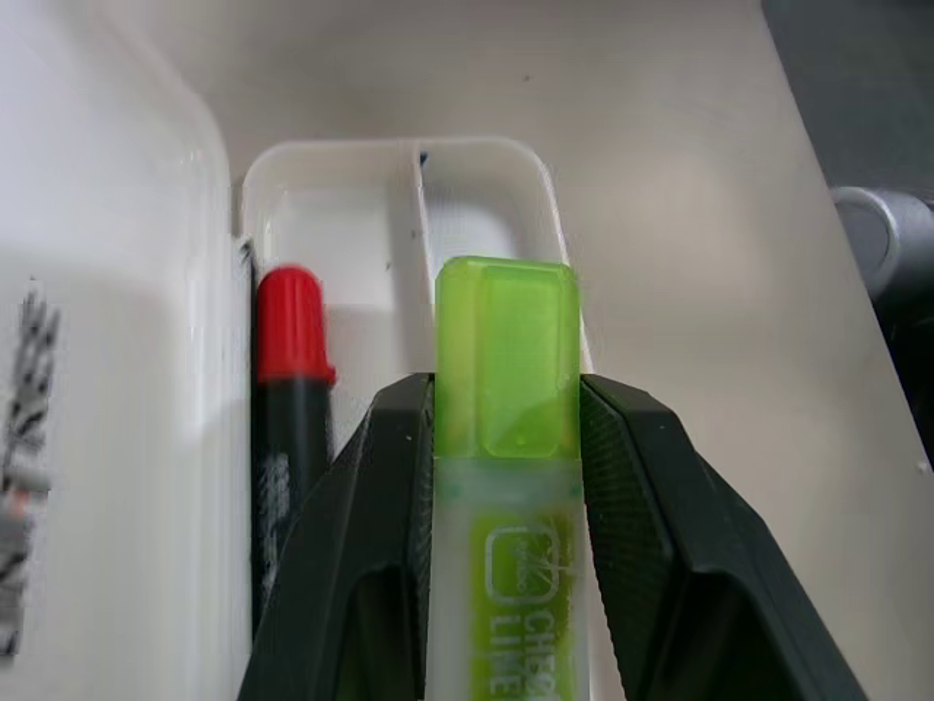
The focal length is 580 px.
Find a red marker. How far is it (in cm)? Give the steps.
Pixel: (294, 368)
Endpoints: (252, 448), (330, 451)
Span in the image = sqrt((330 - 252)**2 + (451 - 448)**2) = 78 px
Physical span ~ 1.7 cm
Distance = focal length * physical span / span in the image = 580 * 1.7 / 78 = 12.6 cm
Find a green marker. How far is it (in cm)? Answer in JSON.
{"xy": [507, 634], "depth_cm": 8.2}
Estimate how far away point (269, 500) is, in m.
0.125
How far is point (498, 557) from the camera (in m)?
0.084
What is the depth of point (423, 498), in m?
0.068
